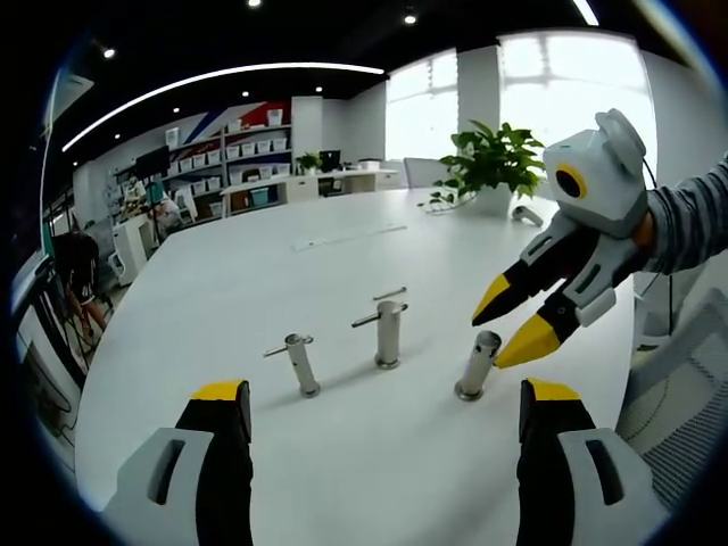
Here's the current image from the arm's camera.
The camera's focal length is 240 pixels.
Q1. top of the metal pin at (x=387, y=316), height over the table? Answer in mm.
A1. About 65 millimeters.

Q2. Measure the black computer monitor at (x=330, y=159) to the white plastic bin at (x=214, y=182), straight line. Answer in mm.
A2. About 2583 millimeters.

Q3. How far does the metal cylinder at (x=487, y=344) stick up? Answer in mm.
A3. About 66 millimeters.

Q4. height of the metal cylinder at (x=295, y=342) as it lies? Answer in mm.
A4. About 63 millimeters.

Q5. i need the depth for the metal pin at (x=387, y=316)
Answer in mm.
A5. About 189 millimeters.

